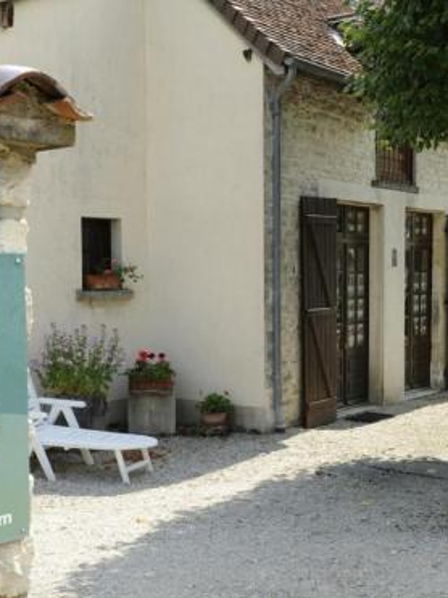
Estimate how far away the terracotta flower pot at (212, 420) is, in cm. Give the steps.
Opposite edges: (200, 419), (227, 418)
True size: about 26.0 cm
Size in the image = sqrt((227 - 200)^2 + (419 - 418)^2) = 27 px
Focal length: about 860 px
Depth = focal length * true size / size in the image = 860 * 26.0 / 27 = 828.1 cm
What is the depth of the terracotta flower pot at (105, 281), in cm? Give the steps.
Opposite edges: (85, 281), (120, 279)
True size: about 34.7 cm
Size in the image = sqrt((120 - 85)^2 + (281 - 279)^2) = 35 px
Depth = focal length * true size / size in the image = 860 * 34.7 / 35 = 852.6 cm
